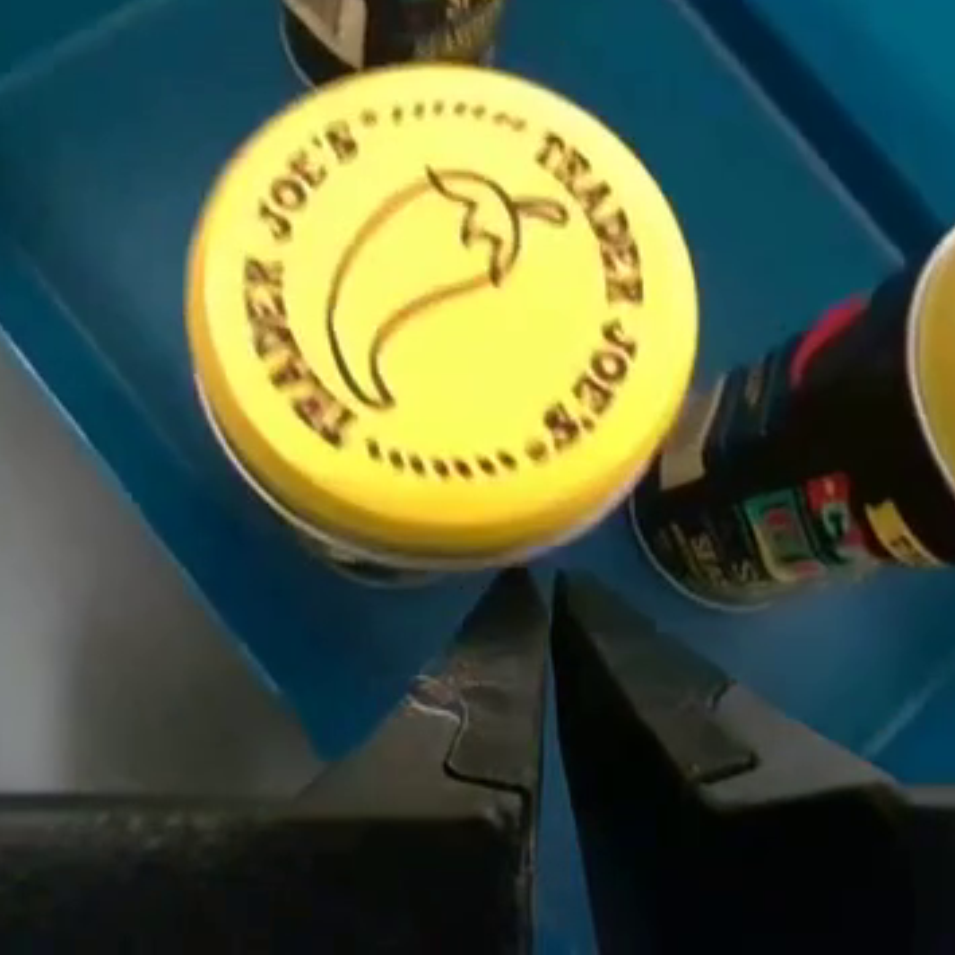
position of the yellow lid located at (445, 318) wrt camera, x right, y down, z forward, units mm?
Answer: [-3, -14, 81]
